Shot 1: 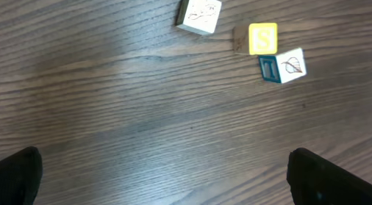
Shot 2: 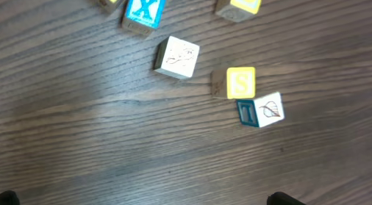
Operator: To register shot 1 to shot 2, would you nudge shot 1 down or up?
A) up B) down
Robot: B) down
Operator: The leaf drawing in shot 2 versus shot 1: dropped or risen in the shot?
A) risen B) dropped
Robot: B) dropped
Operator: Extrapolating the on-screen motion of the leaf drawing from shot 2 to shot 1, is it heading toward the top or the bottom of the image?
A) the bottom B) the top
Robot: B) the top
